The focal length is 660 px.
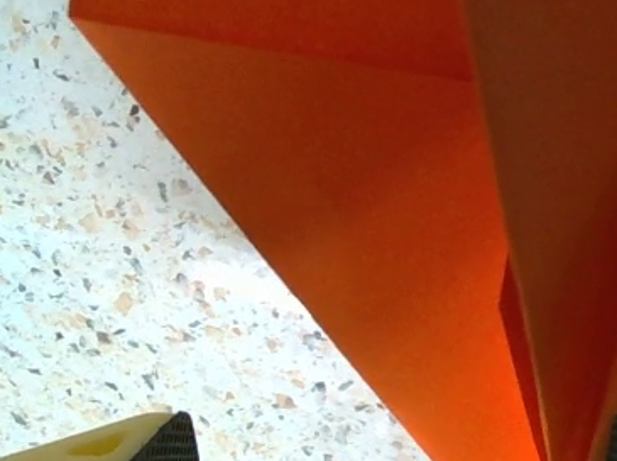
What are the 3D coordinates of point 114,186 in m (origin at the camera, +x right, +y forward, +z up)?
(-0.034, 0.123, 0.008)

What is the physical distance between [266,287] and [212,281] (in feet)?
0.036

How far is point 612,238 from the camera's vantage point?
81 millimetres

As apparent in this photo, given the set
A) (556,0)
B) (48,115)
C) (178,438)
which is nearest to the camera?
(556,0)

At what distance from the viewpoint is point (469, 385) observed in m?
0.104

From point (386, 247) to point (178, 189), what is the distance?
4.0cm

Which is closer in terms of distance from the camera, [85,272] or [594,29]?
[594,29]

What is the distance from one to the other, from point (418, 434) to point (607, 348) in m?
0.038

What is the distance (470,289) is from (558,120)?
32mm

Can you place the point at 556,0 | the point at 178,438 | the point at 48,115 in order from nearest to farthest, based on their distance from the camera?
1. the point at 556,0
2. the point at 178,438
3. the point at 48,115

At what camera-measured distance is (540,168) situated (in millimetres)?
76

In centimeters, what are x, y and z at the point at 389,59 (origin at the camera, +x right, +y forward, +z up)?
(1.1, 8.8, 2.3)

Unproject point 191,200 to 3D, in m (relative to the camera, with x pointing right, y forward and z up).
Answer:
(-0.020, 0.117, 0.005)

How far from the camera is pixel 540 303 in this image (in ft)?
0.261

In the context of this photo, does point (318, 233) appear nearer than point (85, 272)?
Yes

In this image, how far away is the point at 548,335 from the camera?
0.081 metres

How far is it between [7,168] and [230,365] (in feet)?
0.186

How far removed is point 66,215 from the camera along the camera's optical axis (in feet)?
0.431

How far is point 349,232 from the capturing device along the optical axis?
10.1 centimetres

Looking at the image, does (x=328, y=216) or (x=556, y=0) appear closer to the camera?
(x=556, y=0)

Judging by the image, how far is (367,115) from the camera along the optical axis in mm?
92

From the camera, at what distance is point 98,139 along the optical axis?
0.121m

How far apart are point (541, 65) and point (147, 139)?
69 millimetres
